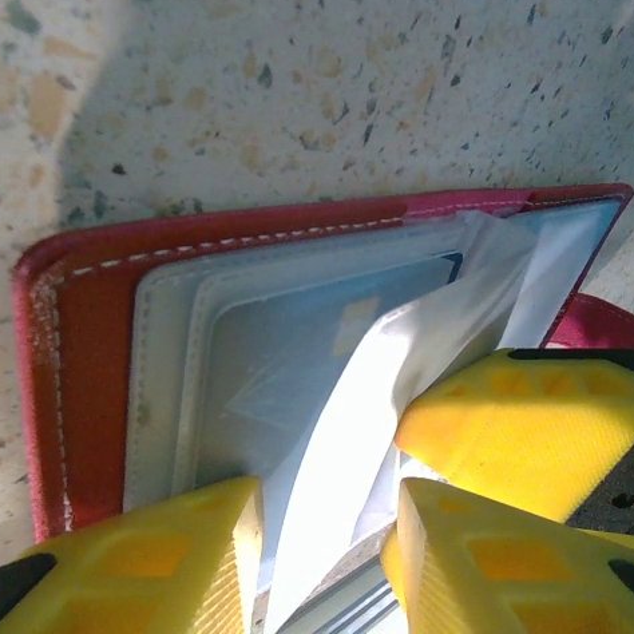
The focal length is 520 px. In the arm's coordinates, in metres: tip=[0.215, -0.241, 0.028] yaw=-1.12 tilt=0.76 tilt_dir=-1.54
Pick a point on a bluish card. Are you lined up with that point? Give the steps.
Bluish card: pixel (281, 373)
Where the gripper would land if lowered straight down: (279, 450)
Error right in the picture ≈ 0.002 m
Error up in the picture ≈ 0.021 m
Picture right, in the arm's axes = (cos(yaw), sin(yaw)) = (cos(-1.12), sin(-1.12)) = (0.436, -0.900)
Picture up, in the arm's axes = (-sin(yaw), cos(yaw)) = (0.900, 0.436)
Move = error right × picture right + error up × picture up = 0.002 × (0.436, -0.900) + 0.021 × (0.900, 0.436) = (0.020, 0.007) m
Goal = tip + move = (0.215, -0.241) + (0.020, 0.007) = (0.235, -0.234) m
Distance to move = √(0.020² + 0.007²) = 0.021 m
Lined up (within 0.02 m)? 0.021 ≥ 0.02, so no
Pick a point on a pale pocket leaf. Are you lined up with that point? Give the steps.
Pale pocket leaf: pixel (408, 380)
Where the gripper would land if lowered straight down: (279, 450)
Error right in the picture ≈ 0.038 m
Error up in the picture ≈ -0.008 m, after correcting for the viewing angle (in raw pixels, the point is above the landing spot)
Picture right, in the arm's axes = (cos(yaw), sin(yaw)) = (cos(-1.12), sin(-1.12)) = (0.436, -0.900)
Picture up, in the arm's axes = (-sin(yaw), cos(yaw)) = (0.900, 0.436)
Move = error right × picture right + error up × picture up = 0.038 × (0.436, -0.900) + (-0.008) × (0.900, 0.436) = (0.009, -0.038) m
Goal = tip + move = (0.215, -0.241) + (0.009, -0.038) = (0.224, -0.279) m
Distance to move = √(0.009² + (-0.038)²) = 0.039 m
Lined up (within 0.02 m)? 0.039 ≥ 0.02, so no
